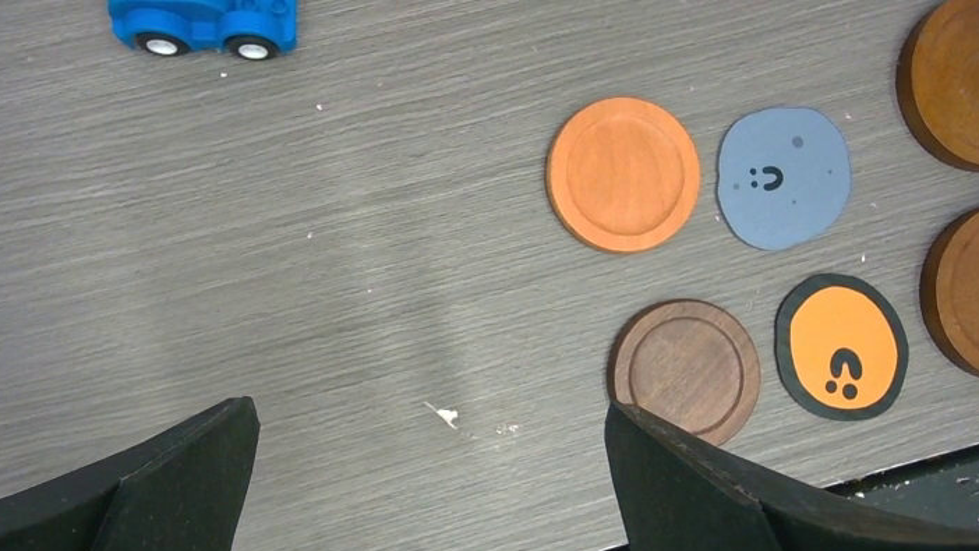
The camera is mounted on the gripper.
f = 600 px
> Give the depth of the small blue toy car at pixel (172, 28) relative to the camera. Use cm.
30.7 centimeters.
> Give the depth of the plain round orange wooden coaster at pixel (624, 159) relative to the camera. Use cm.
34.5 centimeters.
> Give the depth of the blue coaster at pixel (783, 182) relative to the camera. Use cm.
35.6 centimeters.
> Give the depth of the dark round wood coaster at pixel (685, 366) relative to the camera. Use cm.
34.7 centimeters.
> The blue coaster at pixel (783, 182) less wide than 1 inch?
Nope.
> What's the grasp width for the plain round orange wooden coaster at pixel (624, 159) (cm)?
9.0 centimeters.
